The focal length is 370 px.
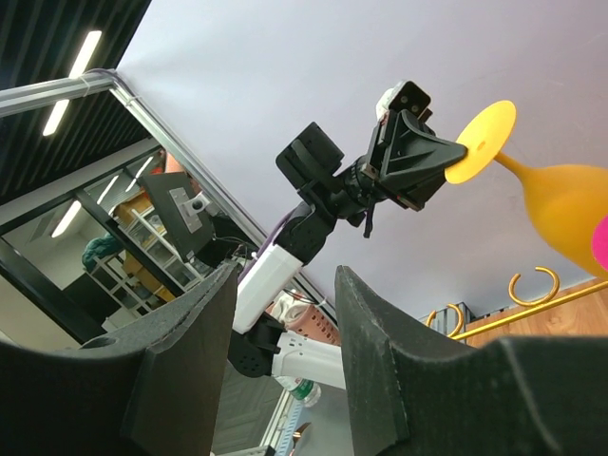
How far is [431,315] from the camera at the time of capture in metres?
0.878

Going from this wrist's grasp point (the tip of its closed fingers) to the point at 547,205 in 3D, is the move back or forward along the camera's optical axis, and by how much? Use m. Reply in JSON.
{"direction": "forward", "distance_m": 0.145}

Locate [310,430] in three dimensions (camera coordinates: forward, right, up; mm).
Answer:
(858, 21, -480)

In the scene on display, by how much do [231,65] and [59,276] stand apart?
414.9cm

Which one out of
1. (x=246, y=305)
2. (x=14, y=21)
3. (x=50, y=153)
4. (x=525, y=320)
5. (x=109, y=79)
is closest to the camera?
(x=246, y=305)

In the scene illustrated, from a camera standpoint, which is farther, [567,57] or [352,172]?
[567,57]

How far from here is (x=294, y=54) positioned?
693mm

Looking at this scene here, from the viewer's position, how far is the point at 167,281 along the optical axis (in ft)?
13.981

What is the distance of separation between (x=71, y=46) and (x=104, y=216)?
81.90 inches

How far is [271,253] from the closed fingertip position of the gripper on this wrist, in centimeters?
37.0

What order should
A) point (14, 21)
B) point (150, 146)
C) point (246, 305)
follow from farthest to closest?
1. point (150, 146)
2. point (14, 21)
3. point (246, 305)

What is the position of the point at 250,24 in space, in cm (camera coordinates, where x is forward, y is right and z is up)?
(69.1, -9.6, 37.9)

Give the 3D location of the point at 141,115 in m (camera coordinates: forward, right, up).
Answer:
(0.851, -0.371, 0.255)

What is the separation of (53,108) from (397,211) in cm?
326.4

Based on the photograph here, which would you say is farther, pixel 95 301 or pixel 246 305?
pixel 95 301

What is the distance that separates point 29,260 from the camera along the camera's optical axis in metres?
3.656

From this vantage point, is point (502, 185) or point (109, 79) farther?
point (109, 79)

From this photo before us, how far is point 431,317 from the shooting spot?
872mm

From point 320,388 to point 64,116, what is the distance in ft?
11.145

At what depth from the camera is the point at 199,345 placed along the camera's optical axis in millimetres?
95

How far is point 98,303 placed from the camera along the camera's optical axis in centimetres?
417.4

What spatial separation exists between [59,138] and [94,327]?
191.8 centimetres

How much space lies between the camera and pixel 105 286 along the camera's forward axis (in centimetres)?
430.2

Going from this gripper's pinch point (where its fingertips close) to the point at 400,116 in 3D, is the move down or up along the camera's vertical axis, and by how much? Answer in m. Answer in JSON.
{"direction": "up", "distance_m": 0.138}

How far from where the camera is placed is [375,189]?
387 millimetres

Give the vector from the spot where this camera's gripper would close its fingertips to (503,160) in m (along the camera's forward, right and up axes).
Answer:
(0.145, 0.168, 0.072)

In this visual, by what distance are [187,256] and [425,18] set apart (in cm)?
65.5
